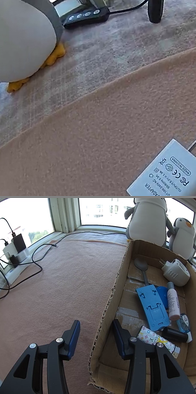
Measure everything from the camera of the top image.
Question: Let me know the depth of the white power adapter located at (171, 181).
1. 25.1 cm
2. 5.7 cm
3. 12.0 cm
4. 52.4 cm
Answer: 3

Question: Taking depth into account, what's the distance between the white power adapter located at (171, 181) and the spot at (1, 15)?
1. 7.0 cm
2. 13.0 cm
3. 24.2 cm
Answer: 3

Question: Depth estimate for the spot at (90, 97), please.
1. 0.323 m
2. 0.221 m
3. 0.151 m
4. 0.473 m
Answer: 2

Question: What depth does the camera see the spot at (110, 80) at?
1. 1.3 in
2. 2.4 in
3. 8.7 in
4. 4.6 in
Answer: 3

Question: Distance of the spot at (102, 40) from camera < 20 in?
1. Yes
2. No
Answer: 1

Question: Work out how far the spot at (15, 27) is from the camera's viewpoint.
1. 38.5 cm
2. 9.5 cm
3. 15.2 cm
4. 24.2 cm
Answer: 4

